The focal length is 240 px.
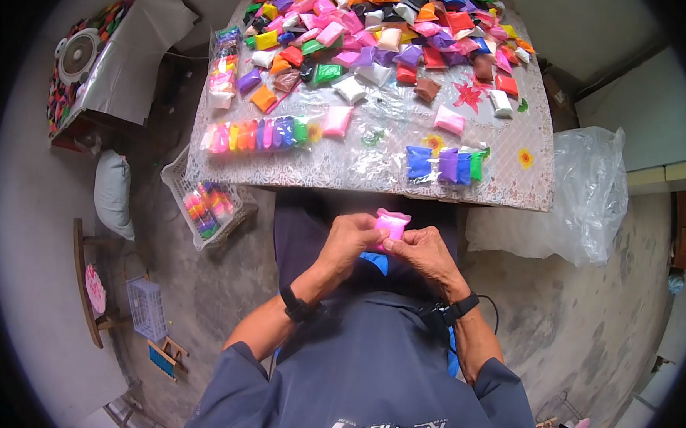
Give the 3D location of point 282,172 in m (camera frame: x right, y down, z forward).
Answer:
(-0.124, -0.087, 0.475)

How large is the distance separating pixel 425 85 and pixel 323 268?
404mm

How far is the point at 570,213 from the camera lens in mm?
412

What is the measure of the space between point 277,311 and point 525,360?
63.90 inches

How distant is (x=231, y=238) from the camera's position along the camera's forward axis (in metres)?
1.128

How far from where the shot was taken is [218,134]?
445mm

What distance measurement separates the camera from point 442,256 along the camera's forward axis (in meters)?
0.333

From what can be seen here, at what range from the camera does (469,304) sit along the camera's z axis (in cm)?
31.3

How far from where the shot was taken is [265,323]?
322 millimetres

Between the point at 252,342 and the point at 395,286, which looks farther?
the point at 395,286

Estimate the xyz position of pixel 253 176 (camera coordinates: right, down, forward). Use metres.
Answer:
(-0.194, -0.081, 0.483)

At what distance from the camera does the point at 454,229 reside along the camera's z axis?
1.003m

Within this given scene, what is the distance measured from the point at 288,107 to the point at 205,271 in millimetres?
1086

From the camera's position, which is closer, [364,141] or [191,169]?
[364,141]

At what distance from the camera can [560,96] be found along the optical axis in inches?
30.06

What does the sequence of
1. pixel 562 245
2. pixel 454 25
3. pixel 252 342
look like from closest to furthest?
pixel 252 342
pixel 454 25
pixel 562 245

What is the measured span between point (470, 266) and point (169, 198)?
1.716 metres

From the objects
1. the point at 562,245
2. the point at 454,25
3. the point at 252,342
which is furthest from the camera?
the point at 562,245

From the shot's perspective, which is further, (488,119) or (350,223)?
(488,119)

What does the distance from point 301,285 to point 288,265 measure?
16.4cm

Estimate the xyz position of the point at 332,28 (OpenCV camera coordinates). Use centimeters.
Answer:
(-2.8, -40.1, 39.7)

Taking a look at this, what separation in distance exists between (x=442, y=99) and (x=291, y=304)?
0.487 m

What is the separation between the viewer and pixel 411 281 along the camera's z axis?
19.38 inches
